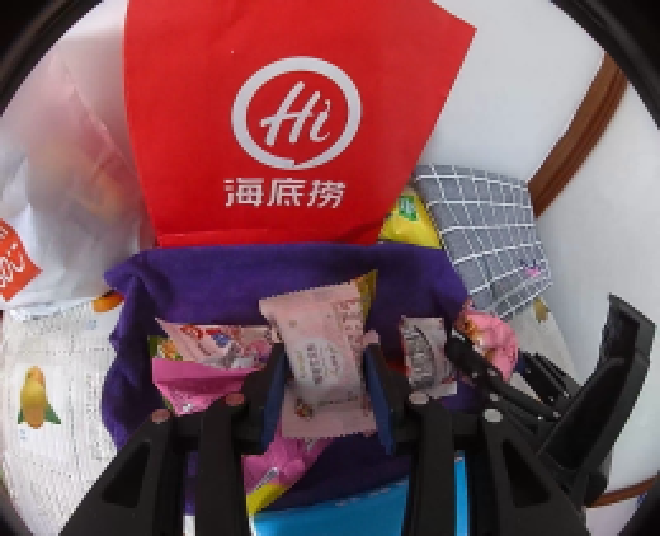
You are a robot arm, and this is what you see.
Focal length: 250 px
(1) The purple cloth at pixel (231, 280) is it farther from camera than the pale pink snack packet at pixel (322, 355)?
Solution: Yes.
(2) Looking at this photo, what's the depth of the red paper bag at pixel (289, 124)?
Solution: Estimated at 5.4 in.
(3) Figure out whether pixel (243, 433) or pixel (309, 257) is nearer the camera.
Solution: pixel (243, 433)
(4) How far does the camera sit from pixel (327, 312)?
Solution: About 4.7 in from the camera.
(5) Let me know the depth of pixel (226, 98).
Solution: It's about 4.4 in away.
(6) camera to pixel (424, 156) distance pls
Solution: The camera is 12.4 in from pixel (424, 156).
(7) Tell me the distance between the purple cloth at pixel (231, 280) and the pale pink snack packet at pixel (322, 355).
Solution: ~5.7 in
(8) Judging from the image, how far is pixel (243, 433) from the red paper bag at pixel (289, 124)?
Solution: Straight line: 6.5 in.
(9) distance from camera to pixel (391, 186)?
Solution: I'd say 8.2 in.
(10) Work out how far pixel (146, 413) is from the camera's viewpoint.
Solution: Depth: 5.2 in.
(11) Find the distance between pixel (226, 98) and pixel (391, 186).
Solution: ~6.1 in
